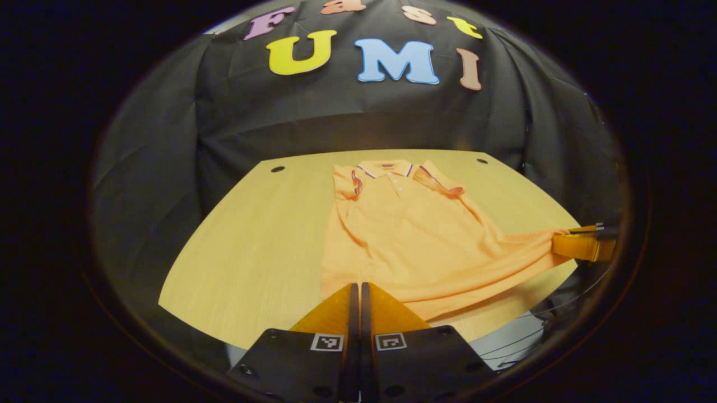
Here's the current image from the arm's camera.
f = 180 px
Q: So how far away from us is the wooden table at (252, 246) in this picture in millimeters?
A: 317 mm
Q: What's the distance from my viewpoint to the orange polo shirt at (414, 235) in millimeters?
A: 317 mm
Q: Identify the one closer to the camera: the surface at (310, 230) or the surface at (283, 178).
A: the surface at (310, 230)
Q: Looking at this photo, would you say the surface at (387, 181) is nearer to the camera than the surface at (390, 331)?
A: nope
